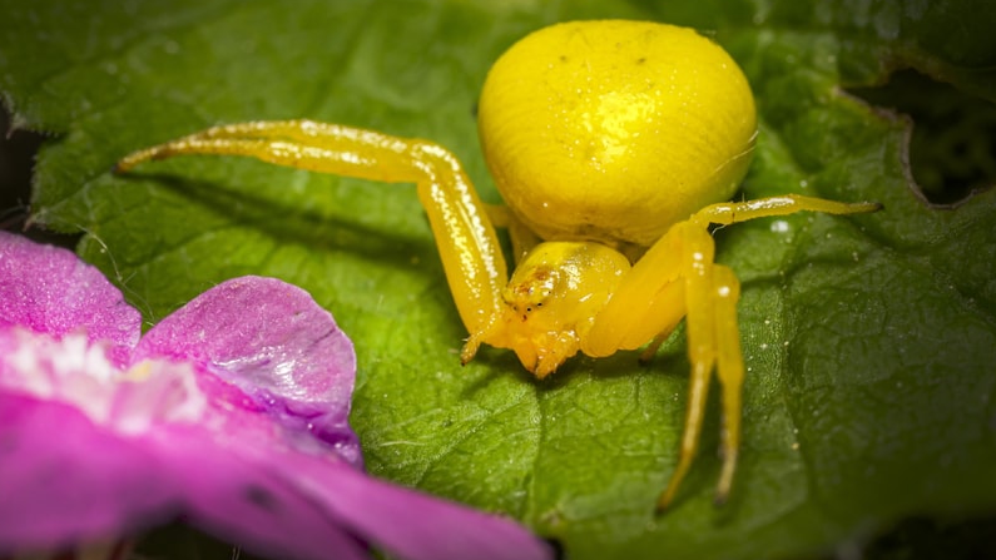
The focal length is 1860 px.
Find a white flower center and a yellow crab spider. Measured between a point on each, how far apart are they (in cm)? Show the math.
White flower center: at (107, 382), depth: about 4.5 cm
Yellow crab spider: at (580, 202), depth: about 5.4 cm
Offset across the image: about 1.3 cm
Depth offset = 5.4 - 4.5 = 0.9 cm
Straight-line distance = sqrt(offset across the image^2 + depth offset^2) = sqrt(1.3^2 + 0.9^2) = 1.6 cm
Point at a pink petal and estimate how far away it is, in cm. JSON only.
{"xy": [430, 533], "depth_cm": 4.2}
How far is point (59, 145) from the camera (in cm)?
5.8
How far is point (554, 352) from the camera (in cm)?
5.2
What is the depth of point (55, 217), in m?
0.057
